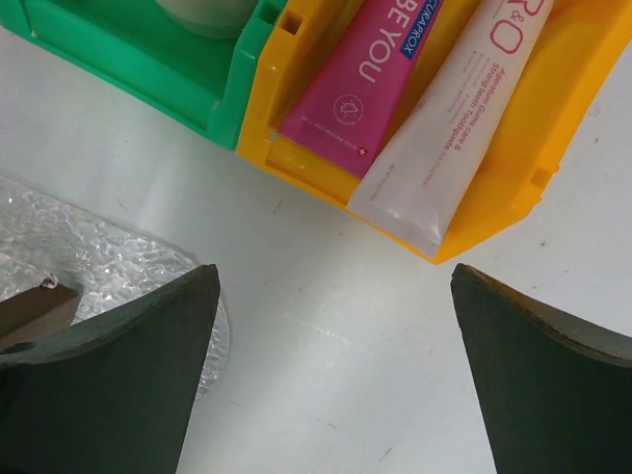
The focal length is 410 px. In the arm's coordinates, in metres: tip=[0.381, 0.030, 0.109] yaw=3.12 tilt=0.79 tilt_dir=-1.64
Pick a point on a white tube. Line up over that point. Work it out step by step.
White tube: at (457, 110)
Where the gripper would land: (328, 239)
Gap right in the picture ≈ 0.057 m
Gap up in the picture ≈ 0.065 m
Picture right, in the arm's axes = (cos(yaw), sin(yaw)) = (cos(3.12), sin(3.12)) = (-1.000, 0.022)
Picture up, in the arm's axes = (-sin(yaw), cos(yaw)) = (-0.022, -1.000)
Move = gap right × picture right + gap up × picture up = 0.057 × (-1.000, 0.022) + 0.065 × (-0.022, -1.000) = (-0.058, -0.064) m
New position = tip + move = (0.381, 0.030) + (-0.058, -0.064) = (0.323, -0.034) m
Length of the move = √((-0.058)² + (-0.064)²) = 0.086 m
Lined up to begin with (within 0.02 m)? 0.086 ≥ 0.02, so no
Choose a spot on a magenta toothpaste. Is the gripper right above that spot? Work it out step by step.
Magenta toothpaste: at (374, 58)
Where the gripper would land: (328, 239)
Gap right in the picture ≈ 0.020 m
Gap up in the picture ≈ 0.088 m
Picture right, in the arm's axes = (cos(yaw), sin(yaw)) = (cos(3.12), sin(3.12)) = (-1.000, 0.022)
Picture up, in the arm's axes = (-sin(yaw), cos(yaw)) = (-0.022, -1.000)
Move = gap right × picture right + gap up × picture up = 0.020 × (-1.000, 0.022) + 0.088 × (-0.022, -1.000) = (-0.022, -0.088) m
New position = tip + move = (0.381, 0.030) + (-0.022, -0.088) = (0.359, -0.058) m
Length of the move = √((-0.022)² + (-0.088)²) = 0.091 m
Lined up (within 0.02 m)? 0.091 ≥ 0.02, so no
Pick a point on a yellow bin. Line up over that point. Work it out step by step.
Yellow bin: at (500, 184)
Where the gripper would land: (328, 239)
Gap right in the picture ≈ 0.072 m
Gap up in the picture ≈ 0.033 m
Picture right, in the arm's axes = (cos(yaw), sin(yaw)) = (cos(3.12), sin(3.12)) = (-1.000, 0.022)
Picture up, in the arm's axes = (-sin(yaw), cos(yaw)) = (-0.022, -1.000)
Move = gap right × picture right + gap up × picture up = 0.072 × (-1.000, 0.022) + 0.033 × (-0.022, -1.000) = (-0.073, -0.031) m
New position = tip + move = (0.381, 0.030) + (-0.073, -0.031) = (0.308, -0.001) m
Length of the move = √((-0.073)² + (-0.031)²) = 0.079 m
Lined up to begin with (within 0.02 m)? 0.079 ≥ 0.02, so no
